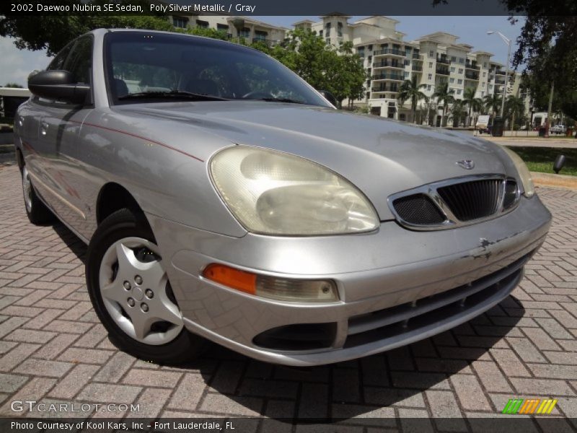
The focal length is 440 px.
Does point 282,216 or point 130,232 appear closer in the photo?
point 282,216

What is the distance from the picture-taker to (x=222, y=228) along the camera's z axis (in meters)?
1.54

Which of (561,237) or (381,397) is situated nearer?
(381,397)

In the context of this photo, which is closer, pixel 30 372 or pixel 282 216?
pixel 282 216

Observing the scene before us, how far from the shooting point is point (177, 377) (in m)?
2.00

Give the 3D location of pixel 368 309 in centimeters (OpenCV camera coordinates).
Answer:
(29, 33, 156)

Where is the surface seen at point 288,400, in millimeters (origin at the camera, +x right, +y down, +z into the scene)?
(-2, 789, 1886)

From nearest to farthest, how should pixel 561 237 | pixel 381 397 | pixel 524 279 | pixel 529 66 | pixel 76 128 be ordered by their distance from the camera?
pixel 381 397 < pixel 76 128 < pixel 524 279 < pixel 561 237 < pixel 529 66

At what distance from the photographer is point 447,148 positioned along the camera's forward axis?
6.70ft

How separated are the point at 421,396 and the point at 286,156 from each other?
3.94ft

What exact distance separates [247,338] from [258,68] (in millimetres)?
2303

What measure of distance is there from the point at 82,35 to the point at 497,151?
118 inches

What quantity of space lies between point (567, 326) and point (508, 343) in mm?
517

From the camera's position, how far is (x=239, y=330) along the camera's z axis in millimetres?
1597

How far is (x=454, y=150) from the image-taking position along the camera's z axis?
2.04 meters

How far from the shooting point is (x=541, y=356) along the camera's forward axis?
226cm

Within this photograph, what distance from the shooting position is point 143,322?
78.6 inches

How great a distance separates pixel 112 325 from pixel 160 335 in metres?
0.30

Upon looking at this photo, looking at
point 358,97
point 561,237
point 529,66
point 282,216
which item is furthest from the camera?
point 358,97

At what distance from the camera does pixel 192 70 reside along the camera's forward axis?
291cm

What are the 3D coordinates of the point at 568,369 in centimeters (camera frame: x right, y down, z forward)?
(138, 75, 216)

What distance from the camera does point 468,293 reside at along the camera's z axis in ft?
6.19

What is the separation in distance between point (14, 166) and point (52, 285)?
7.53 meters
